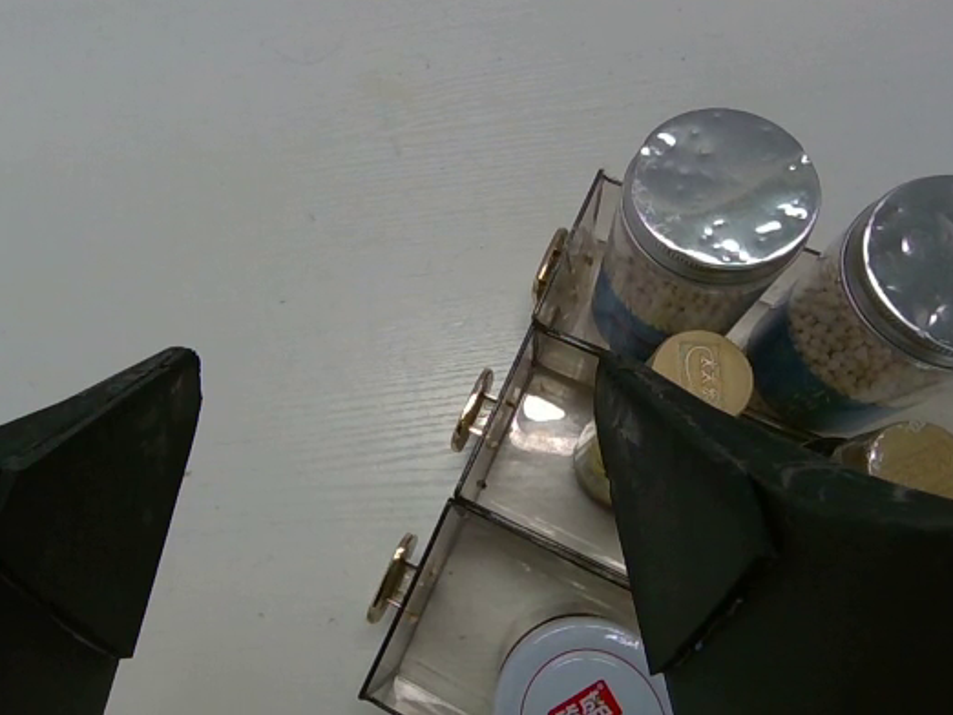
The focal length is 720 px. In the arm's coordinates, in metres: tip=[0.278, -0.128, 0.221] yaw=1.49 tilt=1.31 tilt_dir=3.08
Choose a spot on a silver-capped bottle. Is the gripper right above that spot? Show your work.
Silver-capped bottle: at (722, 192)
Where the gripper would land: (446, 503)
Error right in the picture ≈ 0.093 m
Error up in the picture ≈ 0.069 m
Picture right, in the arm's axes = (cos(yaw), sin(yaw)) = (cos(1.49), sin(1.49)) = (0.081, 0.997)
Picture up, in the arm's axes = (-sin(yaw), cos(yaw)) = (-0.997, 0.081)
Move = error right × picture right + error up × picture up = 0.093 × (0.081, 0.997) + 0.069 × (-0.997, 0.081) = (-0.061, 0.098) m
Target = tip + move = (0.278, -0.128) + (-0.061, 0.098) = (0.217, -0.030) m
Length of the move = √((-0.061)² + 0.098²) = 0.115 m
Lined up (within 0.02 m)? 0.115 ≥ 0.02, so no
